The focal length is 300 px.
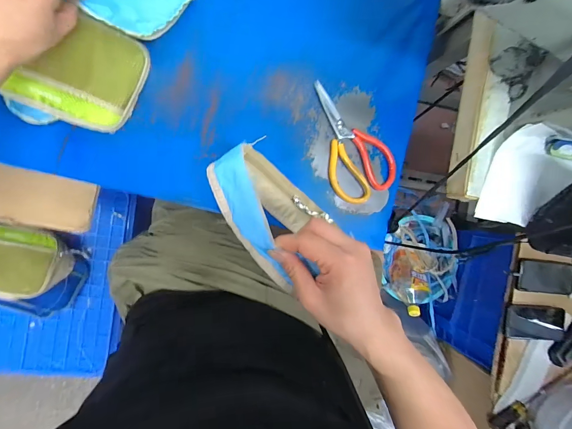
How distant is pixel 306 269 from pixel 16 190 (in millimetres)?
419

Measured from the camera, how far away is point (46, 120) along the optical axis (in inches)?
14.93

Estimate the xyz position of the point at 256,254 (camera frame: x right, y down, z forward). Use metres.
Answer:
(-0.034, 0.045, 0.339)

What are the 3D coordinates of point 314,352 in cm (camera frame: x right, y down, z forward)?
(3.3, 16.0, 36.2)

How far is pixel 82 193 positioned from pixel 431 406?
1.661 ft

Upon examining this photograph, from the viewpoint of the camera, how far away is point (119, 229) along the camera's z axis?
0.714m

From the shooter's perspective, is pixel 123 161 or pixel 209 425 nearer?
pixel 209 425

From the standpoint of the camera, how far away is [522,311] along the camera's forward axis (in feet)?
3.156

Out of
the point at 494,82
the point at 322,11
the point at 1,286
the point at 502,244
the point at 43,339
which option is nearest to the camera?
the point at 494,82

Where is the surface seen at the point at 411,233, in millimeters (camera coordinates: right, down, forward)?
(406, 58, 1011)

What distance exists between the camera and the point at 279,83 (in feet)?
1.484

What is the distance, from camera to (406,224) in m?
1.015

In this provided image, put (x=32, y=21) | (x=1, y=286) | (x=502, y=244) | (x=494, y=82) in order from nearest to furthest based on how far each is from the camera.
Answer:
(x=32, y=21) → (x=494, y=82) → (x=1, y=286) → (x=502, y=244)

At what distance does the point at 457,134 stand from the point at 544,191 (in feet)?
0.452

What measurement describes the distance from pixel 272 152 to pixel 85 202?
28.7 centimetres

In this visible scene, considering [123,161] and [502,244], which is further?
[502,244]

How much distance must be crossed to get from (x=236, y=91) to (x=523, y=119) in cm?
38.0

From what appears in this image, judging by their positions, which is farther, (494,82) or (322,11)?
(322,11)

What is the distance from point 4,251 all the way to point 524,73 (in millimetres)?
971

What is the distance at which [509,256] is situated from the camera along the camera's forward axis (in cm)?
78.9

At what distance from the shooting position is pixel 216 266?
47.7cm

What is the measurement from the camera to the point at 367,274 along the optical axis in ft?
0.947

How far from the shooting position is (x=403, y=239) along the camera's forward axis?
100.8cm
